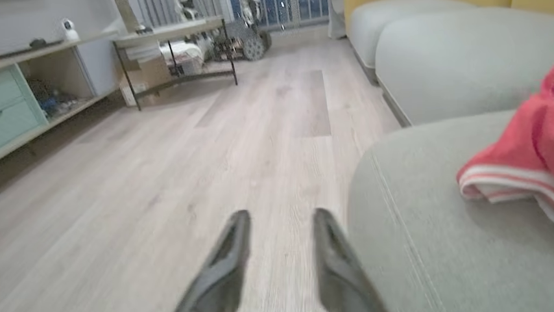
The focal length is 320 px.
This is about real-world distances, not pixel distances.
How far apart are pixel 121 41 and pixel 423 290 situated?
2271 millimetres

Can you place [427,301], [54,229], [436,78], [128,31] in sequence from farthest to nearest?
1. [128,31]
2. [54,229]
3. [436,78]
4. [427,301]

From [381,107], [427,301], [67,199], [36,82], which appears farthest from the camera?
[36,82]

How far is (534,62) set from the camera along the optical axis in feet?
2.22

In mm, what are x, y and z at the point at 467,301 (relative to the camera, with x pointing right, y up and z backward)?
(147, -112, -242)

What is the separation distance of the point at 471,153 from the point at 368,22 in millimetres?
1639

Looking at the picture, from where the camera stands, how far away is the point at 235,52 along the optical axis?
325.0 centimetres

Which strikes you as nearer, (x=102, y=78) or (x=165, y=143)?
(x=165, y=143)

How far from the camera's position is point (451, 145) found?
0.43 metres

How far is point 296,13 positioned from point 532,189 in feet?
12.35

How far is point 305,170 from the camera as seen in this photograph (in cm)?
114.3

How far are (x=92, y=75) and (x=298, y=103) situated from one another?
132.3 cm

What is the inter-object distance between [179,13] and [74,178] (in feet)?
7.29

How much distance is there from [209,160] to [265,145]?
0.24 meters

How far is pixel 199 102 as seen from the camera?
7.134 feet

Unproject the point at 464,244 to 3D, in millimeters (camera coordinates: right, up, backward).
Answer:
(166, -79, -281)

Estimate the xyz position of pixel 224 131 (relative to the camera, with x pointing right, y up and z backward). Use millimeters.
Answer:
(-257, 117, -1611)

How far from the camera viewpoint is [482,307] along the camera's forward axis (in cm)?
23.4

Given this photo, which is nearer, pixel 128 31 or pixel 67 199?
pixel 67 199

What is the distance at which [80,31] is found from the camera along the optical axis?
2453mm

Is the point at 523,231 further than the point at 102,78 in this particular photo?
No

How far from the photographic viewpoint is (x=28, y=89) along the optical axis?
1581mm

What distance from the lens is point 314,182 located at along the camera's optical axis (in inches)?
41.82
